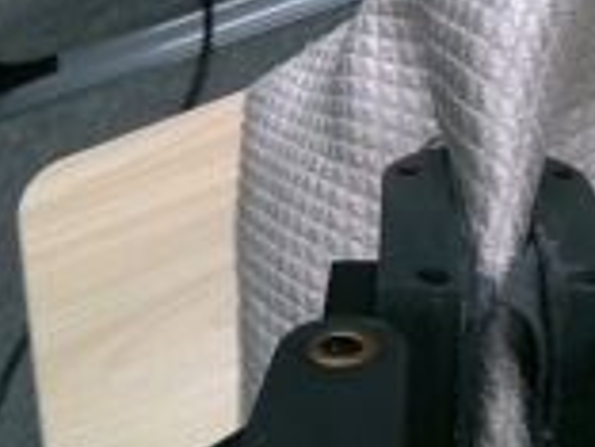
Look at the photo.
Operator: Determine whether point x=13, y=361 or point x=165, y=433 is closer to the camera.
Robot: Point x=165, y=433
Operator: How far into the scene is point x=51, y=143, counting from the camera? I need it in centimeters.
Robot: 126.5 cm
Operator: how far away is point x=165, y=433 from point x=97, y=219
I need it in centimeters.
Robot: 11.2 cm
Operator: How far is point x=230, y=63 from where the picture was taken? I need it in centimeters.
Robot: 124.2 cm
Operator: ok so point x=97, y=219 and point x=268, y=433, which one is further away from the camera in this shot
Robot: Point x=97, y=219
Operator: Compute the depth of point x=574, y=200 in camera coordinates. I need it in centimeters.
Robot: 9.2 cm
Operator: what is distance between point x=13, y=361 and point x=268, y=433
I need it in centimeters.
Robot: 113.2 cm
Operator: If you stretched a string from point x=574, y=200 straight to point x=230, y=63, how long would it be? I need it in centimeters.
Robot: 118.1 cm
